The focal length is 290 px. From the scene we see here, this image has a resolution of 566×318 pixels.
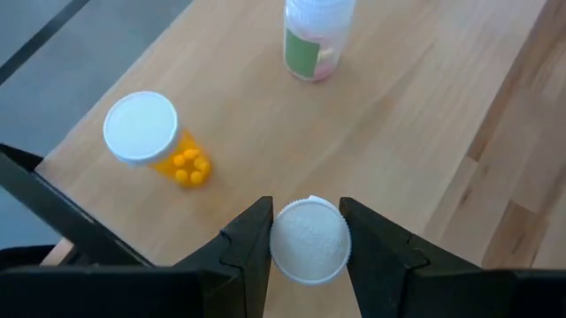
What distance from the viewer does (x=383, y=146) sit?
160mm

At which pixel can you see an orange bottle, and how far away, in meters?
(146, 136), 0.096 meters

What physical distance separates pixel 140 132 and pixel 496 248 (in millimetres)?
338

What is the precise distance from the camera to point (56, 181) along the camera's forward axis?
15.4cm

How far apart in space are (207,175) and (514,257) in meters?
0.313

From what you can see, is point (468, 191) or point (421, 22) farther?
point (468, 191)

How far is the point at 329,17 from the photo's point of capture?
0.129 m

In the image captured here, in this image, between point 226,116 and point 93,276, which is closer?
point 93,276

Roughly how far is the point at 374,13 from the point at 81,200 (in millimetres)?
204

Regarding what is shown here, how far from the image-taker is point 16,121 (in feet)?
3.940

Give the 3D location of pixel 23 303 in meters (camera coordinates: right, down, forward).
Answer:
(-0.032, 0.017, 0.035)

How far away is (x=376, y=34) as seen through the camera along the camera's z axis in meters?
0.178

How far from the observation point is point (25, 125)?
119.5 cm

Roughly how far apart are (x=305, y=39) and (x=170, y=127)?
8.2 centimetres

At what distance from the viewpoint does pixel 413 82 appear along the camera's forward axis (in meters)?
0.170

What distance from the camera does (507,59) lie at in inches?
6.83

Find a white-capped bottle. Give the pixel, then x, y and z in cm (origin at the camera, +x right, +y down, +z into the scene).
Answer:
(309, 240), at (0.8, 2.4, 8.8)

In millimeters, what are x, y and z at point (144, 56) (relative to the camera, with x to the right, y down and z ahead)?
(-86, -65, 174)

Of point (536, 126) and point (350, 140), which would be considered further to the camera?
point (536, 126)
